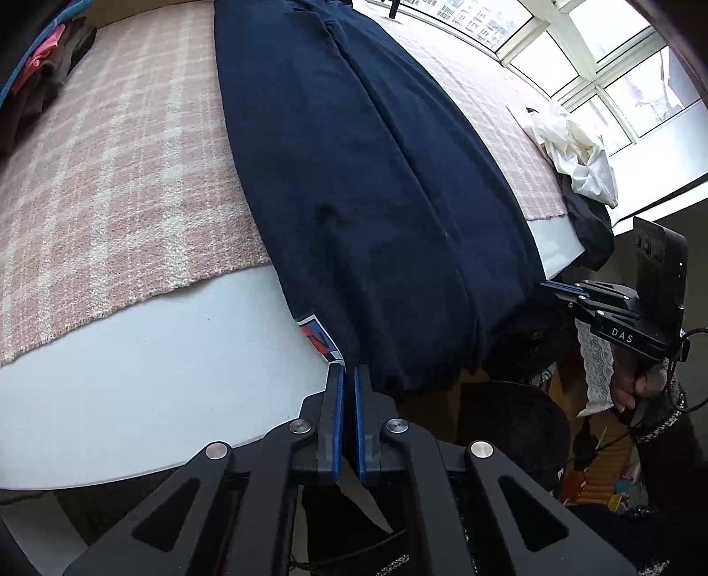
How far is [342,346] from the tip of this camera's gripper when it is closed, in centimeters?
1.3

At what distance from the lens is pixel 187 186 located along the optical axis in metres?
0.127

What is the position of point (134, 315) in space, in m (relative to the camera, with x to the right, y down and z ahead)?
(-0.105, 0.007, 0.103)

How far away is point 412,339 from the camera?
144mm

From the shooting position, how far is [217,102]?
14.7 centimetres

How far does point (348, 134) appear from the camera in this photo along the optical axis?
0.170 meters

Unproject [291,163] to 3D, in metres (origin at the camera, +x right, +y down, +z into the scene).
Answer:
(-0.035, -0.083, 0.148)

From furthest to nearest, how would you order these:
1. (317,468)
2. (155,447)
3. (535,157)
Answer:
1. (535,157)
2. (155,447)
3. (317,468)

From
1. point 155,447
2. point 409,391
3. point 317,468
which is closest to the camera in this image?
point 317,468

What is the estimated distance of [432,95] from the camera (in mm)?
237

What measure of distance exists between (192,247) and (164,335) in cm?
4.7

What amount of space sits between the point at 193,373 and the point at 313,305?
0.223ft

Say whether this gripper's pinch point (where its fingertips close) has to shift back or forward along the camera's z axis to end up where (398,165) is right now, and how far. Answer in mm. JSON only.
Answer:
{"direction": "forward", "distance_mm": 46}

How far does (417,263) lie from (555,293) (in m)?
0.165

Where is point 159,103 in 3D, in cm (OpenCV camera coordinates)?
(-14.7, -15.2, 12.9)

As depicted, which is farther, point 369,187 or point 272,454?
point 369,187

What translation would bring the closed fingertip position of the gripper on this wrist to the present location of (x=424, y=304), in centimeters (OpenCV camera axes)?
(4.3, -3.2, 2.2)

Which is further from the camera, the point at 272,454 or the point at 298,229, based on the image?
the point at 298,229

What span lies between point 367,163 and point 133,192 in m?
0.152

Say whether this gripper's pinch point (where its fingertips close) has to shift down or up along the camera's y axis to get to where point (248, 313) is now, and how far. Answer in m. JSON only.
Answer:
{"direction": "up", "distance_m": 0.028}

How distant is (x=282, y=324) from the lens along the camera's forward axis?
0.431 feet

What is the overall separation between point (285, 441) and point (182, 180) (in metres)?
0.147

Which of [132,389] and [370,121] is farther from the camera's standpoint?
[370,121]

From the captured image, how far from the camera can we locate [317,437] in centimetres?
7.8

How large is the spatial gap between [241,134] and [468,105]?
0.343m

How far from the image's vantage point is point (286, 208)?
141 millimetres

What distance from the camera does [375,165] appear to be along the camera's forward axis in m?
0.170
